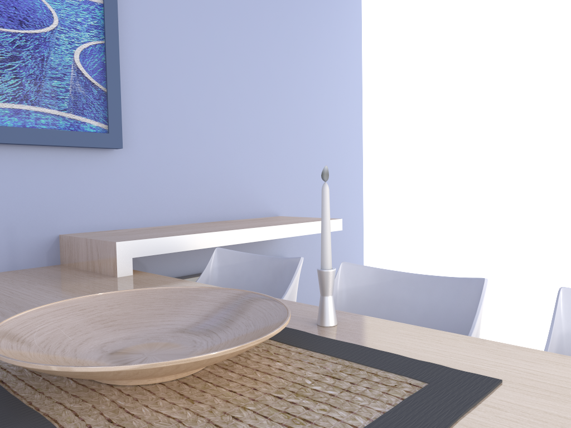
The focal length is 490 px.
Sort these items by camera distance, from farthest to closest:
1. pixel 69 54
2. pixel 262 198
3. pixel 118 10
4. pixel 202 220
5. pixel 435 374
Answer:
pixel 262 198, pixel 202 220, pixel 118 10, pixel 69 54, pixel 435 374

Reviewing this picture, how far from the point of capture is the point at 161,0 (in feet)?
7.61

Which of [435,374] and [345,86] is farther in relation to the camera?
[345,86]

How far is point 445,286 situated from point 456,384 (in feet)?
1.94

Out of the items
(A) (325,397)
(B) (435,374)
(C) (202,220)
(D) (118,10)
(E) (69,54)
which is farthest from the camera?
(C) (202,220)

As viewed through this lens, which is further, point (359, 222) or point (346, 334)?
point (359, 222)

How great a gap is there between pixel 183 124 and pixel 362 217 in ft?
5.36

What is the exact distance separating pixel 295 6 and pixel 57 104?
166 cm

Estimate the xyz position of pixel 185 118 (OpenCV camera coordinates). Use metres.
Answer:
(-0.49, -0.47, 2.44)

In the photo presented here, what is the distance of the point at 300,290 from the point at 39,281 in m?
1.74

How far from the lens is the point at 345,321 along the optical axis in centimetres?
110

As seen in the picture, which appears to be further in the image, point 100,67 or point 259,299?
point 100,67

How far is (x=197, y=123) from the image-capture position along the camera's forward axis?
8.17ft

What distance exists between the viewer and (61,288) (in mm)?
1527

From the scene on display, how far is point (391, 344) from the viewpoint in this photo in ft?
3.10

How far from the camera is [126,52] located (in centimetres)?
220

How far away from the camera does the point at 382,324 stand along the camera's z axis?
3.54 feet

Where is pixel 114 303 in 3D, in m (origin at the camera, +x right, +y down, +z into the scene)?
(-0.36, 0.19, 1.04)

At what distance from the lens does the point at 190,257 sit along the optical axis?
248 cm

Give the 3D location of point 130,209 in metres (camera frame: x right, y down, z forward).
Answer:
(-0.70, -0.02, 2.23)

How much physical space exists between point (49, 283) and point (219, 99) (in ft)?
4.43

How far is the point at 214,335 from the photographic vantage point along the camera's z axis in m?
0.93

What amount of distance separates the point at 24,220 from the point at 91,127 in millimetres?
450
